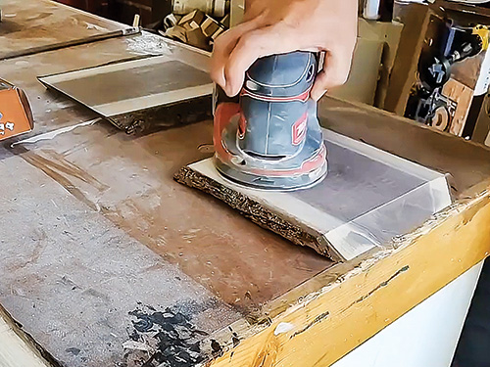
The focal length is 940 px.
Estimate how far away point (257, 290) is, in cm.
86.0
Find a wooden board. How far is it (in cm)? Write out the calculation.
Position in the image: (338, 200)
Opposite edges: (175, 178), (450, 200)
Apparent span = sqrt((450 - 175)^2 + (200 - 178)^2) = 276 px
Real span: about 28.6 cm
Distance from the camera = focal length * real span / apparent span = 940 * 28.6 / 276 = 97.4 cm
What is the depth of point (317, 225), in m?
0.927
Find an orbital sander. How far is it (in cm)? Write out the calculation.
Position in the image: (271, 126)
Opposite edges: (261, 188), (284, 54)
Apparent span = sqrt((284 - 261)^2 + (188 - 54)^2) = 136 px
Real span: about 14.3 cm
Distance from the camera = focal length * real span / apparent span = 940 * 14.3 / 136 = 98.8 cm
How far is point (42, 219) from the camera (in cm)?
93.9
